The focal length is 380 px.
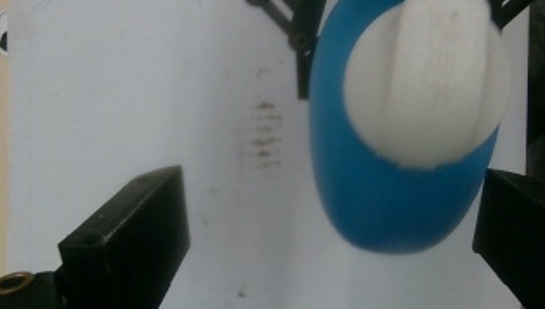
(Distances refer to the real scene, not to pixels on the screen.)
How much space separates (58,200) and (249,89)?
0.729ft

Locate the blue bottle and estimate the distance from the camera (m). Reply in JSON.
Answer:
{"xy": [394, 193], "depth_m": 0.097}

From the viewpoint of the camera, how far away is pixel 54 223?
15.22 inches

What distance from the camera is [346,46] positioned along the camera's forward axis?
97 mm

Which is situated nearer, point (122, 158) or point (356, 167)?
point (356, 167)

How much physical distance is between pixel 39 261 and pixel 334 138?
0.40m

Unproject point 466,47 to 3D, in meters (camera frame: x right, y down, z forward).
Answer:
(0.036, -0.020, 0.069)

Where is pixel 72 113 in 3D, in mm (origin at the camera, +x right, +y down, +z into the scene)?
(-199, -40, 388)

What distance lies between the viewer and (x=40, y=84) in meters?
0.39

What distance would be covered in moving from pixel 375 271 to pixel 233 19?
272 mm

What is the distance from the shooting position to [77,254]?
66mm

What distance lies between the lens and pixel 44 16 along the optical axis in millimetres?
395

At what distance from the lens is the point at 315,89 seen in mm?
109

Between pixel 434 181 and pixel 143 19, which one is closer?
pixel 434 181

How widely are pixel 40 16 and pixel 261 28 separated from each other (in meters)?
0.22

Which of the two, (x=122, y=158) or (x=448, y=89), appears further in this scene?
(x=122, y=158)

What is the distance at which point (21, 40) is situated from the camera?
39.8cm

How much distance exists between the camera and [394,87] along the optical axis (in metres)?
0.07
